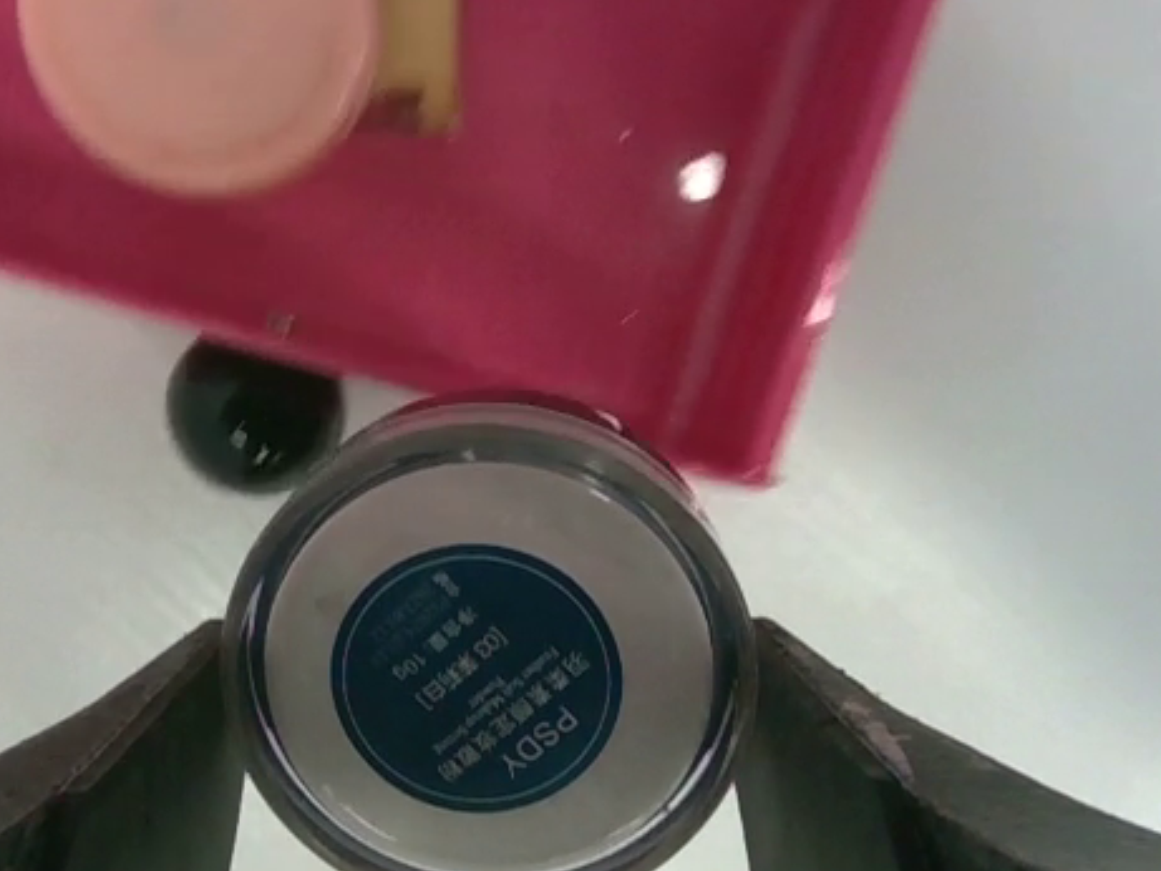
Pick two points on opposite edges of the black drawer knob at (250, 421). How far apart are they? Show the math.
Real size ≈ 2.3 cm
Opposite edges: (231, 490), (268, 360)
Apparent size = √((268 − 231)² + (490 − 360)²) = 135 px
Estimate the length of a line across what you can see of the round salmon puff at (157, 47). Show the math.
Real size ≈ 5.4 cm
Opposite edges: (23, 47), (379, 47)
Apparent size = 379 − 23 = 356 px
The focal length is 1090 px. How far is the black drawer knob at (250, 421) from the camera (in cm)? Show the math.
Depth = focal length × real size / apparent size = 1090 × 2.3 / 135 = 18.6 cm
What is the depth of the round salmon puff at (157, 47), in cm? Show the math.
Depth = focal length × real size / apparent size = 1090 × 5.4 / 356 = 16.5 cm
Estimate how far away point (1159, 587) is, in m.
0.23
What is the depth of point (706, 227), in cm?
20.4
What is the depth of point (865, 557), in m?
0.22
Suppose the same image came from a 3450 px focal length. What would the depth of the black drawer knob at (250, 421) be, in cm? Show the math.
Depth = focal length × real size / apparent size = 3450 × 2.3 / 135 = 58.8 cm
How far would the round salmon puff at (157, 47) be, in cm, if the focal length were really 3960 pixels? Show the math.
Depth = focal length × real size / apparent size = 3960 × 5.4 / 356 = 60.1 cm
